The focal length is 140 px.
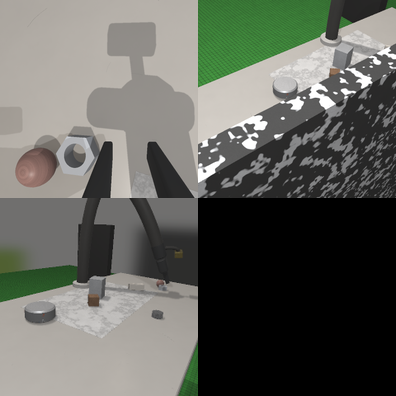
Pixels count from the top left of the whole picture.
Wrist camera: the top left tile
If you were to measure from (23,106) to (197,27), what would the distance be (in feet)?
0.793

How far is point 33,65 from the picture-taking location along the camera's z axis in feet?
0.716

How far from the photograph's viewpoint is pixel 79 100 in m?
0.188

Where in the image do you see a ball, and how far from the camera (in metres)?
(35, 167), 0.152 metres

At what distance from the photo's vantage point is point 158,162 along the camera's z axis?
80 mm

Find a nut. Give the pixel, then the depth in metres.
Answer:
(69, 158), 0.169 metres

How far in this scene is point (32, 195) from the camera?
0.188 m

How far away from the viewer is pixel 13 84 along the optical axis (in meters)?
0.223

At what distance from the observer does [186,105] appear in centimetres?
14.7

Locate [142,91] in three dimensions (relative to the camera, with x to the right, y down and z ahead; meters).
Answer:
(0.052, -0.009, 0.165)

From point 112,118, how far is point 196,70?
11.1cm

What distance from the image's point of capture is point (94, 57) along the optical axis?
0.626 ft

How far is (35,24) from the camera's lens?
22.8cm

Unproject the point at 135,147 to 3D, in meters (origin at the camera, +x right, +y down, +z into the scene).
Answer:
(0.042, 0.055, 0.158)

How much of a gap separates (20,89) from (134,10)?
187 mm
